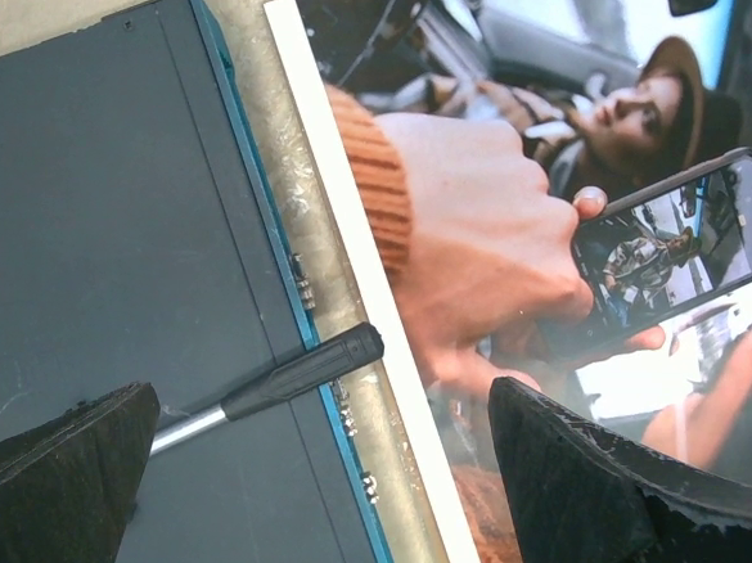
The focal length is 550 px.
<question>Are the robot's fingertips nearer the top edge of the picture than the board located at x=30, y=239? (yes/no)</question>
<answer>No.</answer>
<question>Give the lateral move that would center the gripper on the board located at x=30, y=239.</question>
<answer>Around 14.6cm to the left.</answer>
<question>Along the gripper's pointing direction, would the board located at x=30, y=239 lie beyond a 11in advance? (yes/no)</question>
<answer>No</answer>
